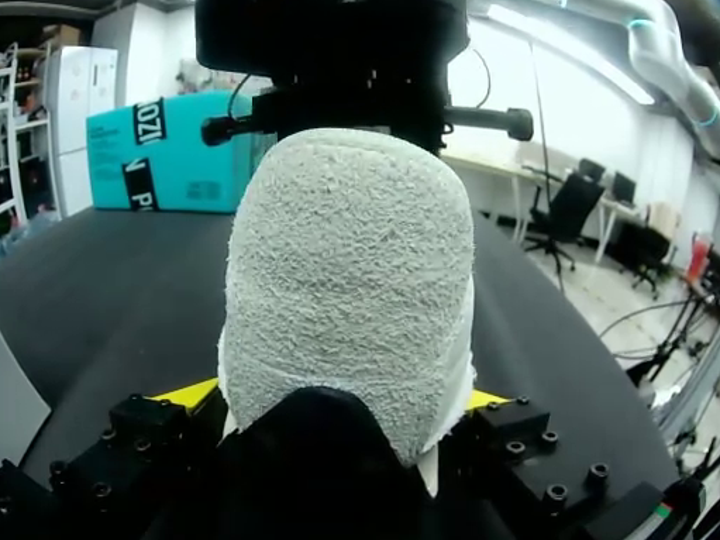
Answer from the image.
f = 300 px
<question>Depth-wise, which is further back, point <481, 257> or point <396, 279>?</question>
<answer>Point <481, 257> lies farther out.</answer>
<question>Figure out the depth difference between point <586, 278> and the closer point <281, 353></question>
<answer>That's about 226.4 cm.</answer>
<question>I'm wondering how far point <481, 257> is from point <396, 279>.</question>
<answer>Best guess: 29.6 cm.</answer>
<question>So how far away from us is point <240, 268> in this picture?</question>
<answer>About 6.8 cm.</answer>
